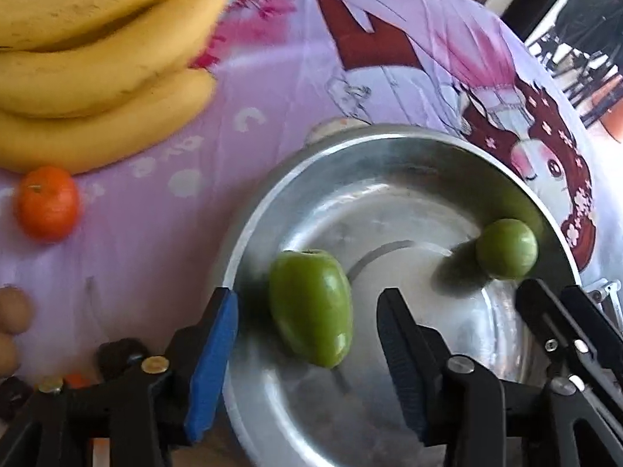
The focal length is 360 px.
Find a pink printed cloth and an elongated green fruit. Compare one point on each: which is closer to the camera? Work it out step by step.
Pink printed cloth: pixel (295, 78), depth ≈ 24.7 cm
Elongated green fruit: pixel (312, 307), depth ≈ 14.6 cm
Comparison: 14.6 < 24.7
Closer: elongated green fruit
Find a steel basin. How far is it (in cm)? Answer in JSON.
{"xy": [259, 201], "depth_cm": 16.6}
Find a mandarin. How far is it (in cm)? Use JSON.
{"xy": [47, 203], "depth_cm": 14.5}
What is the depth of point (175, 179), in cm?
19.4
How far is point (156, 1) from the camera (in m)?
0.166
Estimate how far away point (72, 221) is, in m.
0.159
